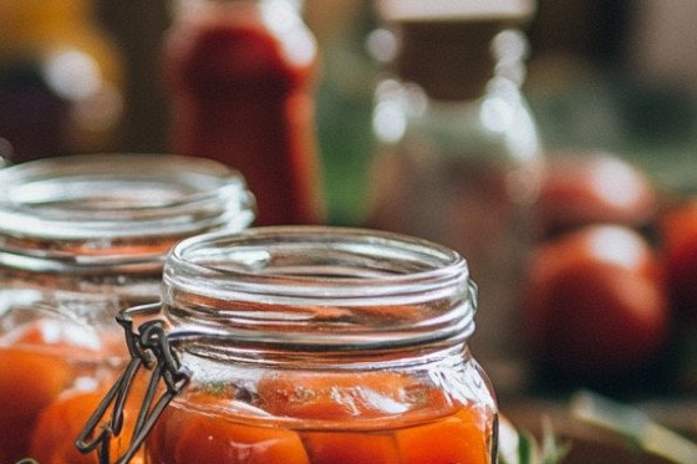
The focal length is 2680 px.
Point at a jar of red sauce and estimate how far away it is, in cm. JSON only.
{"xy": [324, 403], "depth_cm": 60.7}
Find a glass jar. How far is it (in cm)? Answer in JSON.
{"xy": [462, 143], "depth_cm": 86.8}
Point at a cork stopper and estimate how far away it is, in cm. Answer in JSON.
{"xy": [454, 34], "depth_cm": 85.8}
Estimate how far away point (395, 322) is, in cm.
60.8
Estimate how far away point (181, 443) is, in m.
0.618
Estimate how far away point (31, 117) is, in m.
1.067
